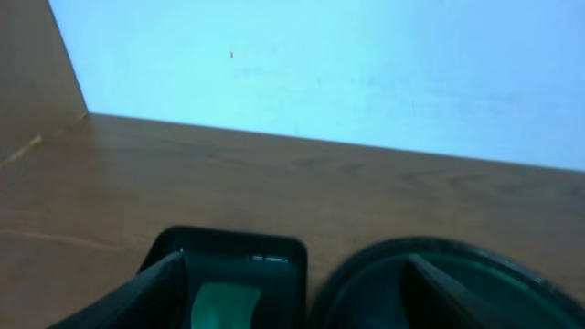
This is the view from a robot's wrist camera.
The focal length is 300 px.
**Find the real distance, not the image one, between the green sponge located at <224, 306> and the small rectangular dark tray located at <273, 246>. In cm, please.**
I'd say 9.9 cm.

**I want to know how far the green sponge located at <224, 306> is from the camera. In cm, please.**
30.7 cm or so.

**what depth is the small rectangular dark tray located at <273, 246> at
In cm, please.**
I'd estimate 38.4 cm.

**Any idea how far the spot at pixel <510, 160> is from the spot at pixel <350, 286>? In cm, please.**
That's roughly 51.5 cm.

